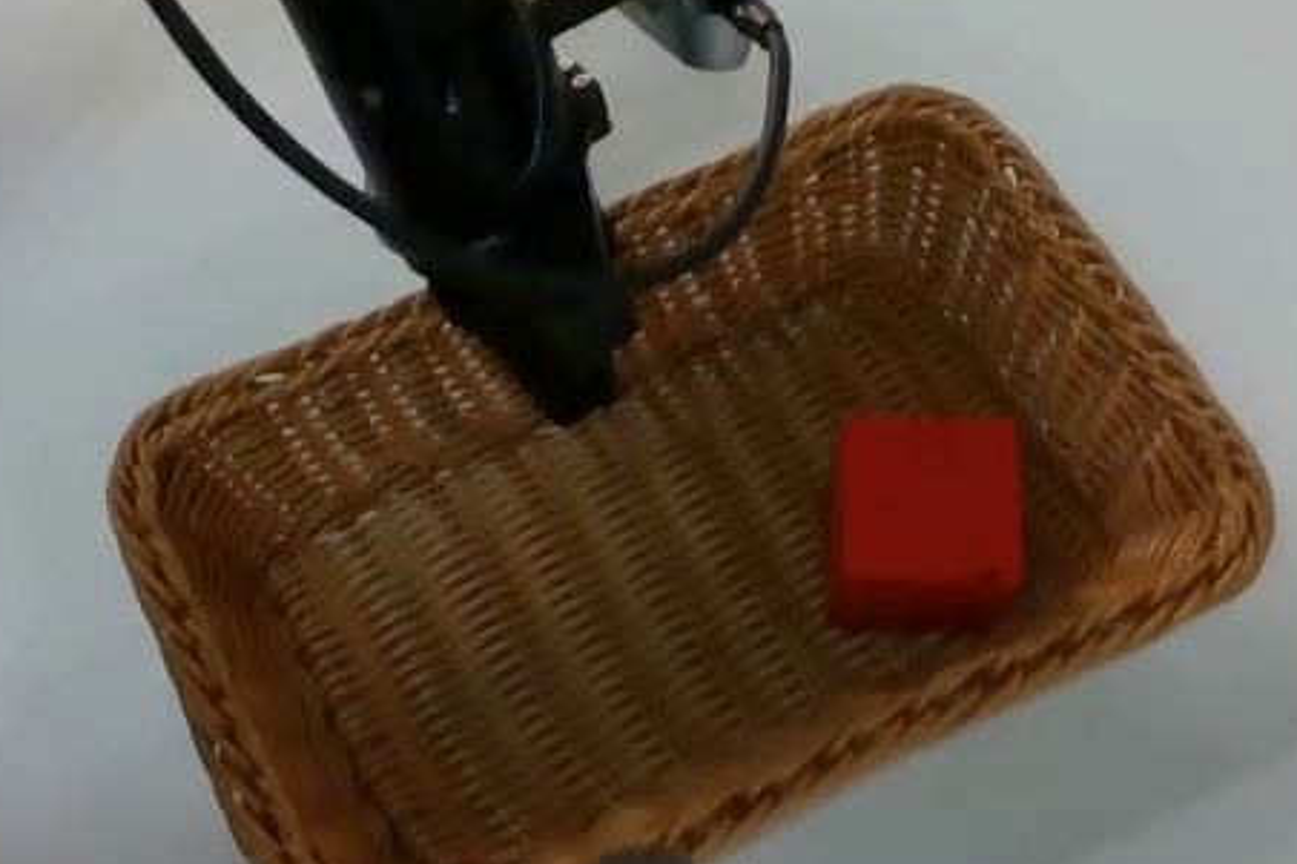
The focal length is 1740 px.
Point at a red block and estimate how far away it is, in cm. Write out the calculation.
Location: (928, 555)
Edge pixels: (928, 417), (928, 630)
Apparent size = 630 - 417 = 213 px
Actual size: about 6.3 cm
Distance from the camera = focal length * actual size / apparent size = 1740 * 6.3 / 213 = 51.5 cm
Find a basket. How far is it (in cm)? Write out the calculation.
Location: (483, 650)
Edge pixels: (202, 755), (1124, 276)
Apparent size = sqrt((1124 - 202)^2 + (755 - 276)^2) = 1039 px
Actual size: about 30.1 cm
Distance from the camera = focal length * actual size / apparent size = 1740 * 30.1 / 1039 = 50.4 cm
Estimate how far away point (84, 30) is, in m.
0.661
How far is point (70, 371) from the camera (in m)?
0.594
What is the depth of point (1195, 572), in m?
0.487
